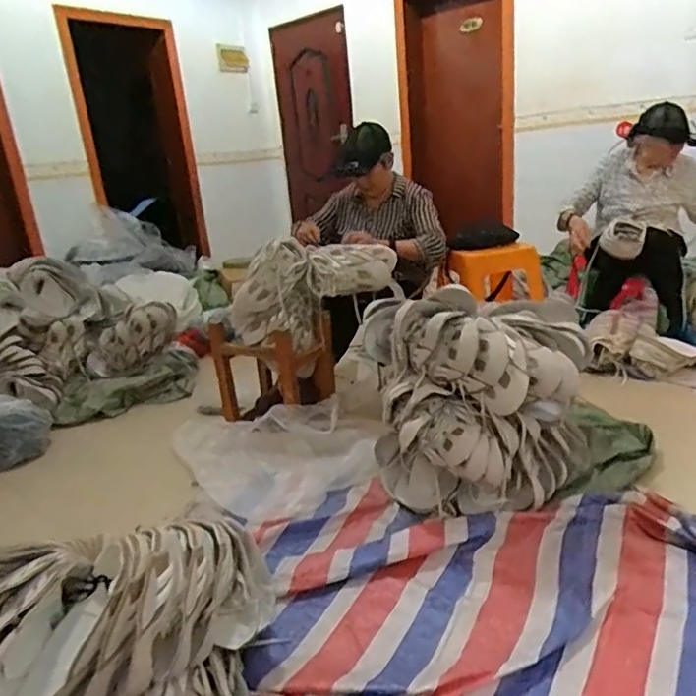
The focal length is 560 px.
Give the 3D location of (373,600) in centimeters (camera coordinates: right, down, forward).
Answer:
(4.8, 48.2, 106.3)

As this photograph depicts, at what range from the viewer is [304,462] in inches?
58.24

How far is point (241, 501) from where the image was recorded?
1.461 m

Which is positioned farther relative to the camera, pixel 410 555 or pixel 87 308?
pixel 87 308

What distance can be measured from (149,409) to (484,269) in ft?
4.212

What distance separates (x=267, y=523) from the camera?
126.8 centimetres

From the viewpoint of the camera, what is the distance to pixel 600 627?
95.3cm

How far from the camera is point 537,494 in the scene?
124.4 cm

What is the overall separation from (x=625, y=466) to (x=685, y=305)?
1.106m

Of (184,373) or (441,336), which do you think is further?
(184,373)

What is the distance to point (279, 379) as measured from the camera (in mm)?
1728

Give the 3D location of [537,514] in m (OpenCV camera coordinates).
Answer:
(0.417, 0.367, 1.224)

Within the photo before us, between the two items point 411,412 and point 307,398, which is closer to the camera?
point 411,412

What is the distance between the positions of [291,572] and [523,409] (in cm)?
59.5

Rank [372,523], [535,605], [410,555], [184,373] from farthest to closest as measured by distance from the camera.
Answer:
[184,373]
[372,523]
[410,555]
[535,605]

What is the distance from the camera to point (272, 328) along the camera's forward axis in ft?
5.376

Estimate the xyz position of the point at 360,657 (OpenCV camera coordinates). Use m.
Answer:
(0.021, 0.532, 0.956)

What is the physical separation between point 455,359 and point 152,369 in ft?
4.392

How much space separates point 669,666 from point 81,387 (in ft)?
6.057

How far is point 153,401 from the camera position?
2.020 metres

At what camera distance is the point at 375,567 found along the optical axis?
1126 millimetres

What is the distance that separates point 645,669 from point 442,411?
575 millimetres

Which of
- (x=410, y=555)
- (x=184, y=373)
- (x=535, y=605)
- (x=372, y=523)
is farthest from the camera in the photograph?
(x=184, y=373)
